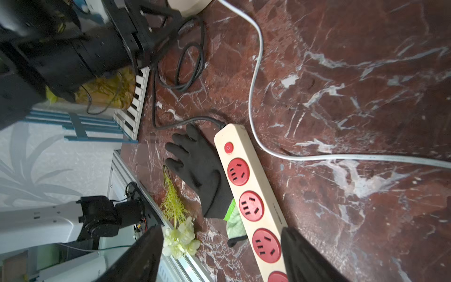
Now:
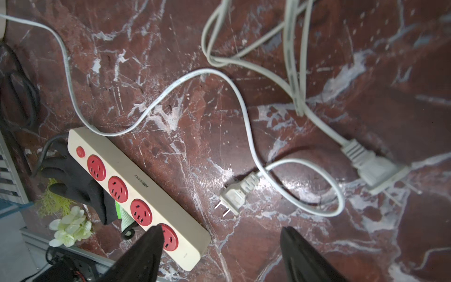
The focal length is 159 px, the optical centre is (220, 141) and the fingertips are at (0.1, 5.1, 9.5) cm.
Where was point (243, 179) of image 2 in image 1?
out of view
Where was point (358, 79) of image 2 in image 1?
out of view
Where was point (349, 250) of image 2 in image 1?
out of view
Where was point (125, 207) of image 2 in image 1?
[247, 225]
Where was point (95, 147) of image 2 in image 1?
[247, 154]
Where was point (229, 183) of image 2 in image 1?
out of view
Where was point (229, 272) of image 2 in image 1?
out of view
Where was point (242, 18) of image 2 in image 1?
out of view
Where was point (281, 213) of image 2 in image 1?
out of view
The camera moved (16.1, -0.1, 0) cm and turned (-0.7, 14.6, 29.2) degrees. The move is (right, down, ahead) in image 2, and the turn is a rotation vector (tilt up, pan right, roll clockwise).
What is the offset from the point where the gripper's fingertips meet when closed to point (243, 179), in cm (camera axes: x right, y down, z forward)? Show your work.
In image 1: out of view, so can't triangulate
Depth by eye ≈ 17.0 cm
Right of the camera ≈ 2.5 cm
Down from the camera ≈ 3.8 cm
From the fingertips = (right, down, depth) − fingertips = (2.5, 3.8, 17.0) − (0.1, 5.1, 9.5) = (2.4, -1.3, 7.5) cm
Between the fingers? no
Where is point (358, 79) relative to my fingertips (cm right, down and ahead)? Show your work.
In image 1: out of view, so can't triangulate
Depth by eye ≈ 11.9 cm
Right of the camera ≈ 10.4 cm
Down from the camera ≈ -4.4 cm
From the fingertips = (right, down, depth) − fingertips = (10.4, -4.4, 11.9) − (0.1, 5.1, 9.5) = (10.3, -9.5, 2.4) cm
Between the fingers? no
